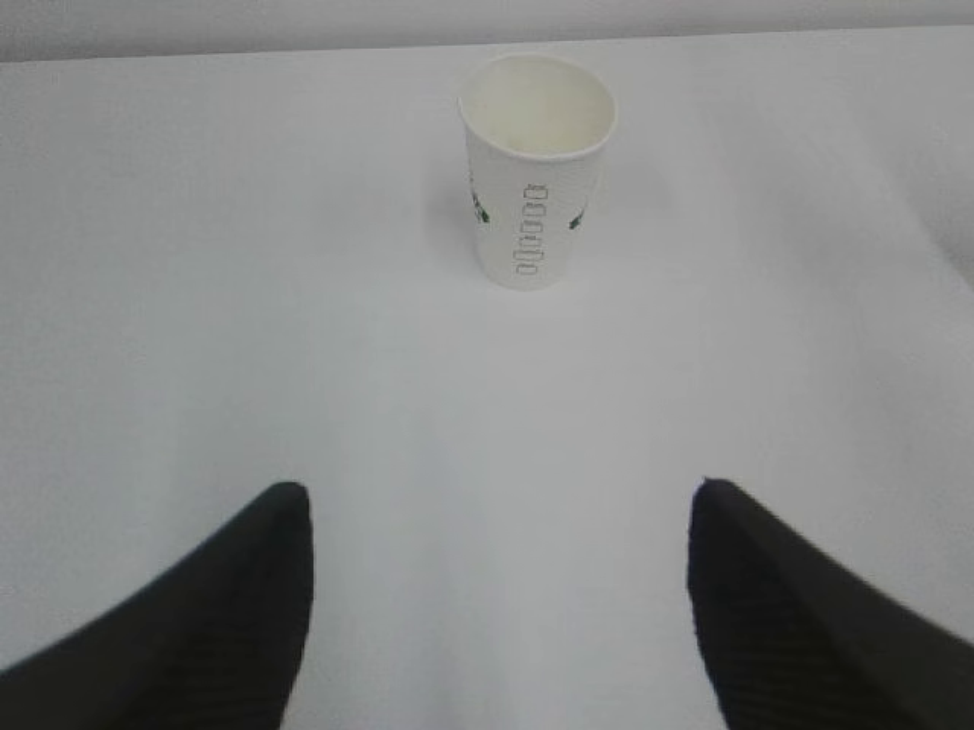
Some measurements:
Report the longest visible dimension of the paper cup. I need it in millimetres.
131
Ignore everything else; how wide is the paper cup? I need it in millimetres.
69
